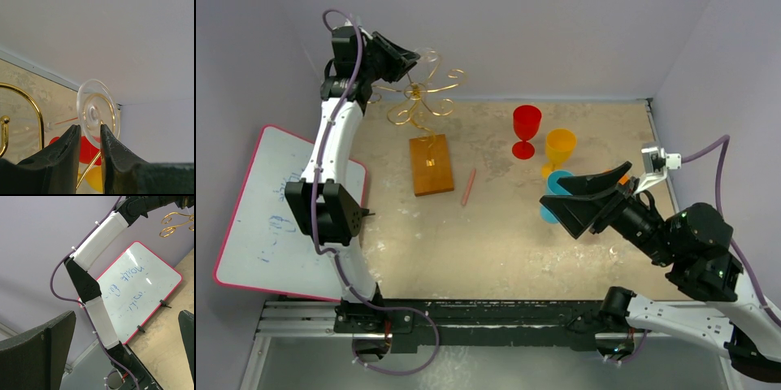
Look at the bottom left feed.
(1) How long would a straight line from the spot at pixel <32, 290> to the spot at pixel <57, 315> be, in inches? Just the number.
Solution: 6.2
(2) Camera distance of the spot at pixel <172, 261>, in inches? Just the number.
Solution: 37.2
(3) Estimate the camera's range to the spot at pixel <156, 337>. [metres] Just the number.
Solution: 0.674
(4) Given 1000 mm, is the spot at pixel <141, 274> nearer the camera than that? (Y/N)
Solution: Y
